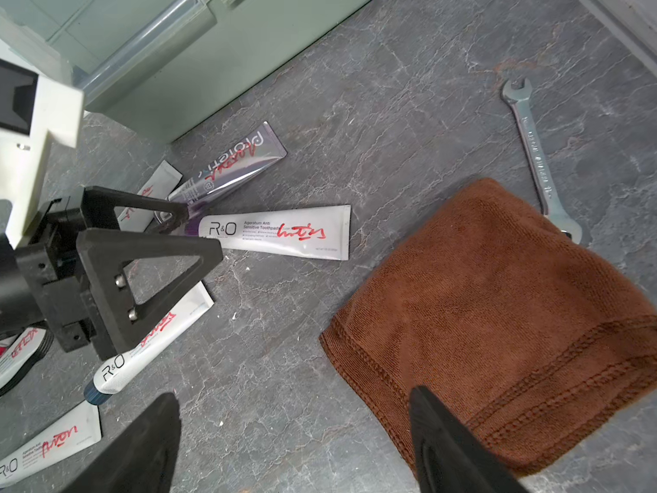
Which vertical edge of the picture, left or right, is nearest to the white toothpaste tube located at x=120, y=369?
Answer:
left
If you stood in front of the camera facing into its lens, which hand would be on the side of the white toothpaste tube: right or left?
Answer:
right
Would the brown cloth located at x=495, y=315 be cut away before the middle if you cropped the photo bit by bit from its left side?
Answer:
no
